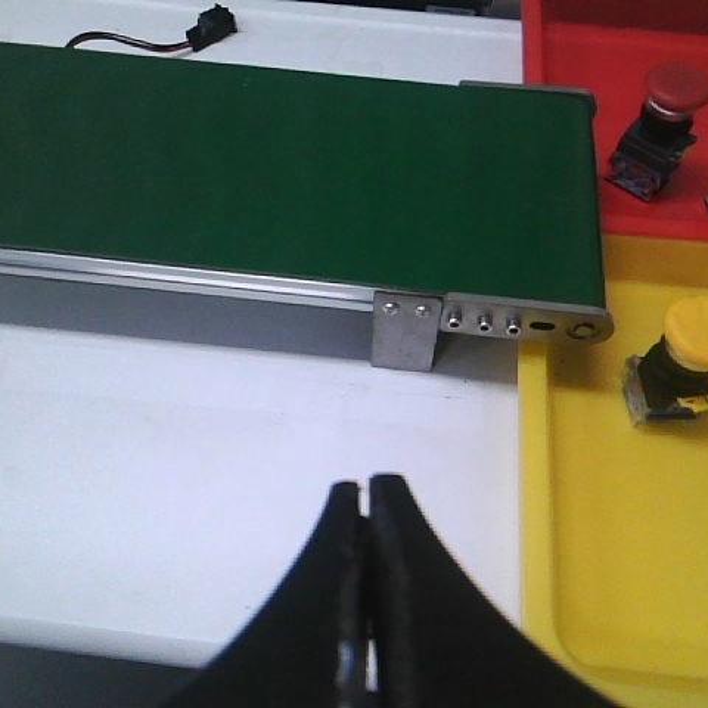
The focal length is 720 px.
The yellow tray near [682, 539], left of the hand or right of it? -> Going by the photo, right.
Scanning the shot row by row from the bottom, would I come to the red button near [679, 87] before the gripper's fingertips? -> No.
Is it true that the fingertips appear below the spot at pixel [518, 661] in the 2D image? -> No.
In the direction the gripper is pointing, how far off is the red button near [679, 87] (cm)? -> Still 33.8 centimetres.
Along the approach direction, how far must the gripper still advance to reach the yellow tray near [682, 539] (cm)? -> About 19.9 centimetres.
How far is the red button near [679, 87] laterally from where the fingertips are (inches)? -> That's 6.8 inches right.
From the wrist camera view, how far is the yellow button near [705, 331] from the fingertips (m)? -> That's about 0.259 metres.
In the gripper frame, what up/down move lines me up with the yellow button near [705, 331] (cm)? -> Move the gripper 4.0 centimetres down.
